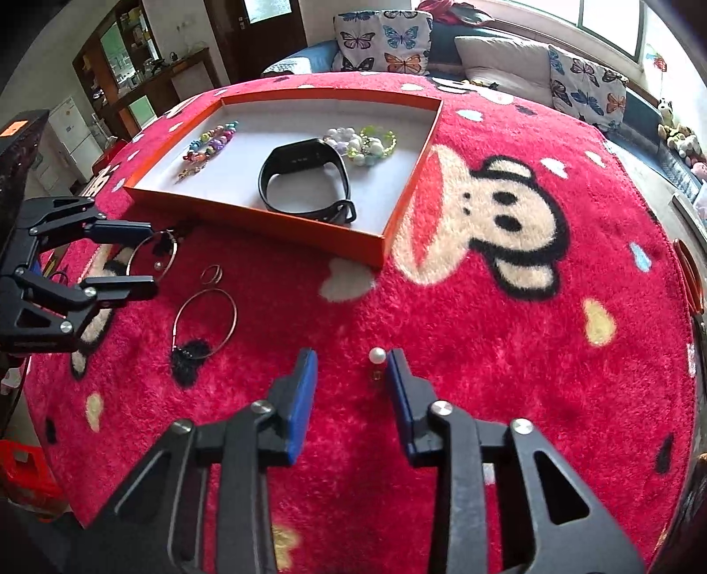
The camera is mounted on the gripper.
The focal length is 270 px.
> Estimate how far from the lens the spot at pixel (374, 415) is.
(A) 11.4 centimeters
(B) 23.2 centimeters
A
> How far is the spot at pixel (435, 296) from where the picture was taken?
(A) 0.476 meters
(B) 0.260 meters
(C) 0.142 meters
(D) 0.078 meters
C
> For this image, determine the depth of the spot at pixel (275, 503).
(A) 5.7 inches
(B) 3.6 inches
B
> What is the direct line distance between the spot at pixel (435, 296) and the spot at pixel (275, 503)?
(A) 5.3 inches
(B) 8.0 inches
A
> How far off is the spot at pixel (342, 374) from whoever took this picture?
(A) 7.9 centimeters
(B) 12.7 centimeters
B
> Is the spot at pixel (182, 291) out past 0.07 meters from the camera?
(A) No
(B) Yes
B
